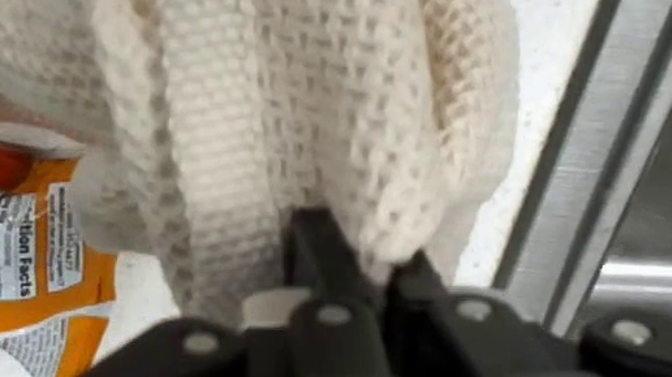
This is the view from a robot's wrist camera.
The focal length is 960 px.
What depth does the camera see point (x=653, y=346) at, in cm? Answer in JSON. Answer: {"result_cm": 12.5}
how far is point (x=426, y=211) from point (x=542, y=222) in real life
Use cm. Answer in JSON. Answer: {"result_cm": 28.9}
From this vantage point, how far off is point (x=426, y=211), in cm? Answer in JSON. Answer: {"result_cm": 15.6}
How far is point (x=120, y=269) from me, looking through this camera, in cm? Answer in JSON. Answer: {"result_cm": 39.8}
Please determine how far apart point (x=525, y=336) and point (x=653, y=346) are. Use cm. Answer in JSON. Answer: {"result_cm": 1.5}
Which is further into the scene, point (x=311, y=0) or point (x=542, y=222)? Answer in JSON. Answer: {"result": "point (x=542, y=222)"}
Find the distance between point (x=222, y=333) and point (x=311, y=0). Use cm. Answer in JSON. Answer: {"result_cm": 5.9}
